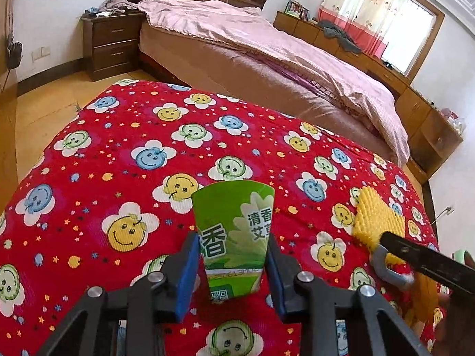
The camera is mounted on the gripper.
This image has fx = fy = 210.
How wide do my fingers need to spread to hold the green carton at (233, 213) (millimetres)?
That'd be about 37 millimetres.

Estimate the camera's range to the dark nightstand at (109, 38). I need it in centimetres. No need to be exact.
It's roughly 104 centimetres from the lens.

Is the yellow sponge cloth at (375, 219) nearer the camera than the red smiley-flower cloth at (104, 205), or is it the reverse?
The nearer one is the red smiley-flower cloth.

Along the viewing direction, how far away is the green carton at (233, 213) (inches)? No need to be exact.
It's about 4 inches away.

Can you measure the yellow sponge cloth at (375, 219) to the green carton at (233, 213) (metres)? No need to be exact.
About 0.17 metres.

